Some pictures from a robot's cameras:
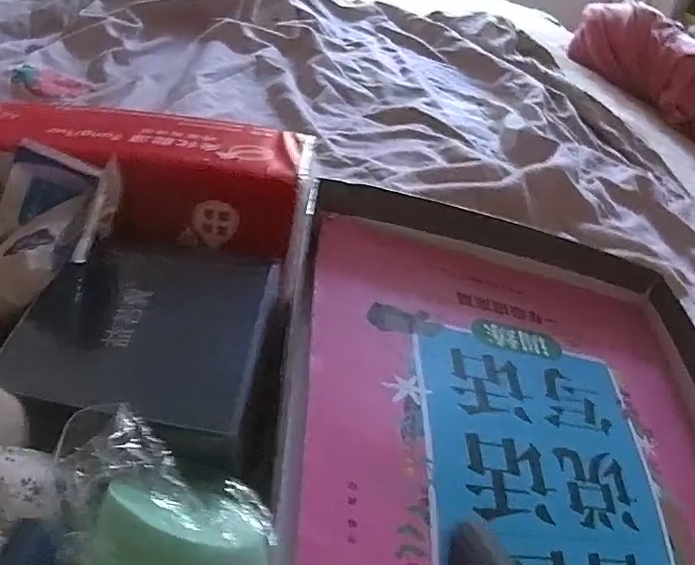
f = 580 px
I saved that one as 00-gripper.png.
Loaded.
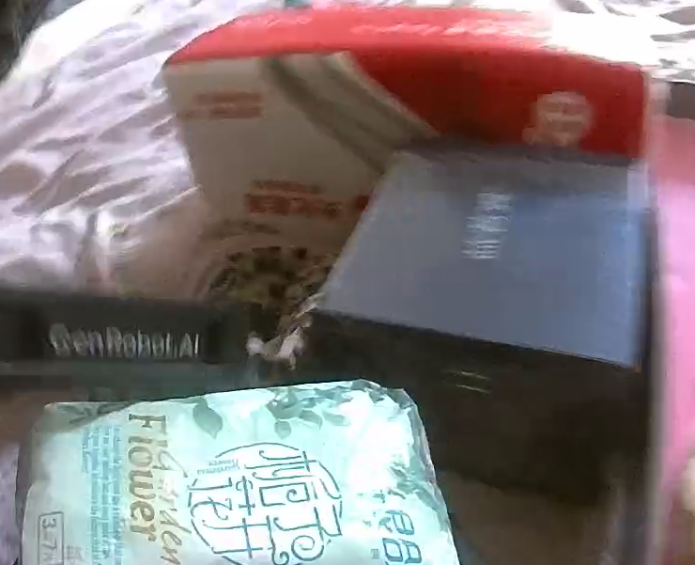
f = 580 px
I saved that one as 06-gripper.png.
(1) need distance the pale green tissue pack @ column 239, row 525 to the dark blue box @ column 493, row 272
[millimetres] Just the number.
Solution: 79
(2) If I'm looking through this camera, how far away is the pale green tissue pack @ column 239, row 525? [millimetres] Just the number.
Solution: 84
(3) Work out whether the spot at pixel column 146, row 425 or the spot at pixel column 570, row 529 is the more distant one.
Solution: spot at pixel column 570, row 529
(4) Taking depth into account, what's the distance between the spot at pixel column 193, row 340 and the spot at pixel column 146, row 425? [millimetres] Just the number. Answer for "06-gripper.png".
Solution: 21
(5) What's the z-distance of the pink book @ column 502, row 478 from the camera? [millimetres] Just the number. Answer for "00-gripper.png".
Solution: 207
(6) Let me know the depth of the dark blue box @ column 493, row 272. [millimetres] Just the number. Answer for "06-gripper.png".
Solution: 130
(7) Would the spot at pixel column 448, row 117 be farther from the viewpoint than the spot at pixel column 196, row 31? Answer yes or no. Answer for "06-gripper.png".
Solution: No.
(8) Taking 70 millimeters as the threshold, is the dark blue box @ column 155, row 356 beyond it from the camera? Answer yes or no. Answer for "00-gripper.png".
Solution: Yes.
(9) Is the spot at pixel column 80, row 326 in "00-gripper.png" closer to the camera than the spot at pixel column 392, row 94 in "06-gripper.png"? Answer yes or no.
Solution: Yes.
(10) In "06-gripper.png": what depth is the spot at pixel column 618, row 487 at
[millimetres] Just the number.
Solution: 138
